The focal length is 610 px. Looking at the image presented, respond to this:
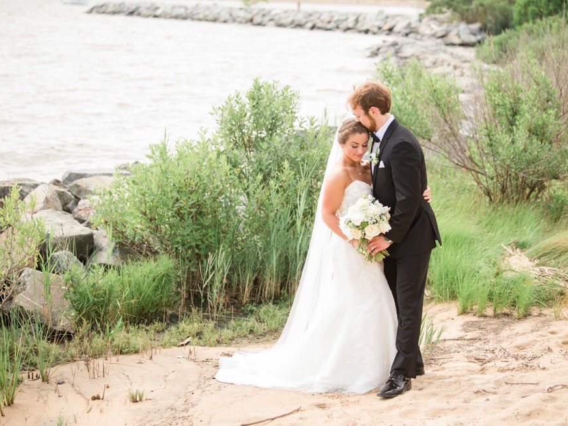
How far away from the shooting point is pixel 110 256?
22.7ft

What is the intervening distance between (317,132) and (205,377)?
5.01m

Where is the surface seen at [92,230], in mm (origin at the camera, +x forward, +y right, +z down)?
(7715, -2424, 226)

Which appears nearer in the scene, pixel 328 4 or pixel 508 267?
pixel 508 267

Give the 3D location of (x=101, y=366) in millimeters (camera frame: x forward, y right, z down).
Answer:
(5286, -1582, 1329)

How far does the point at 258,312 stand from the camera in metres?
6.76

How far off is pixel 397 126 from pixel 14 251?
3649 mm

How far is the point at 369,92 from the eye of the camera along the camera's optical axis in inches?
168

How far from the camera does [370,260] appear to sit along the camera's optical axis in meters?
4.43

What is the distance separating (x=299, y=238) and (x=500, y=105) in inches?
159

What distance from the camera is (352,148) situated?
177 inches

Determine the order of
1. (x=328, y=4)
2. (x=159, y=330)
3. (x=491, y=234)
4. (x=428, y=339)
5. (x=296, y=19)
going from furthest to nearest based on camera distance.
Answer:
(x=328, y=4)
(x=296, y=19)
(x=491, y=234)
(x=159, y=330)
(x=428, y=339)

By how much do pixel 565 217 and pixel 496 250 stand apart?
189 centimetres

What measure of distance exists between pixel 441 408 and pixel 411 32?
4415 cm

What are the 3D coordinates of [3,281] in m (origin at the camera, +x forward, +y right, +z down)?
(5.37, -2.46, 0.60)

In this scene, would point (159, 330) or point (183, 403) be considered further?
point (159, 330)

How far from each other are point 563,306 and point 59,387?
15.3ft

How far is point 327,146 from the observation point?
7.61 meters

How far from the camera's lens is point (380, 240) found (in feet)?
14.1

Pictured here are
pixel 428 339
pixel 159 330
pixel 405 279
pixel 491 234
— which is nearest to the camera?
pixel 405 279

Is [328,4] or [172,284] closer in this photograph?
[172,284]

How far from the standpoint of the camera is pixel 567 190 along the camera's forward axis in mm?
9084

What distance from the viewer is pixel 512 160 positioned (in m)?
8.45
